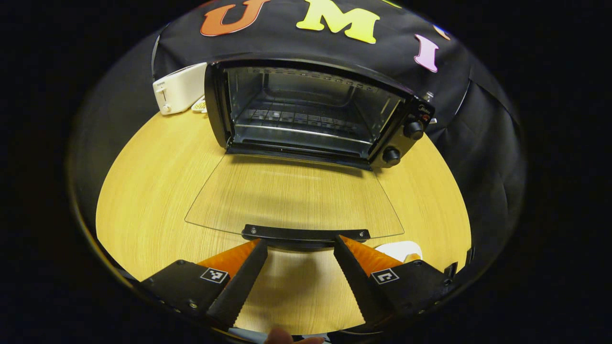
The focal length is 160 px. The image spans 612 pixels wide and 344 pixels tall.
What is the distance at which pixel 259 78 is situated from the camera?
0.874ft

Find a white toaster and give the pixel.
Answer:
[179,88]

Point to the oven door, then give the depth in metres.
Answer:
[294, 198], 0.223 metres

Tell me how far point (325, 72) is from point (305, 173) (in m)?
0.18

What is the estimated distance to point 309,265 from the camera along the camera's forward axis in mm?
165

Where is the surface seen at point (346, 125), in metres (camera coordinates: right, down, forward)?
(0.084, -0.115, 0.285)

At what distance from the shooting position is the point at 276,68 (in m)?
0.13

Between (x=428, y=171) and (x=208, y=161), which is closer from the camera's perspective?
(x=208, y=161)

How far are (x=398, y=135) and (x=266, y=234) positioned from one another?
9.05 inches

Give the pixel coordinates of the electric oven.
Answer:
(311,112)

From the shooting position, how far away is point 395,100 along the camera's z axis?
6.30 inches

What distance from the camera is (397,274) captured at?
2.38 inches

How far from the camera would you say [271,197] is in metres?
0.22

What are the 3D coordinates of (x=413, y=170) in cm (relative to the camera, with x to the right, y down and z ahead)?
(26.7, -1.6, 30.5)

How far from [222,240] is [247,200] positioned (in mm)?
77

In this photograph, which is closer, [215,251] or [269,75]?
[215,251]

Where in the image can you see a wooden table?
(153, 191)

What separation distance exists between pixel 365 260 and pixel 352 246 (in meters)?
0.03

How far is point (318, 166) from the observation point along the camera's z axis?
0.27 meters

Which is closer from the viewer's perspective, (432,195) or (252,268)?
(252,268)

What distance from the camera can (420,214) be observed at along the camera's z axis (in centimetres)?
23.0
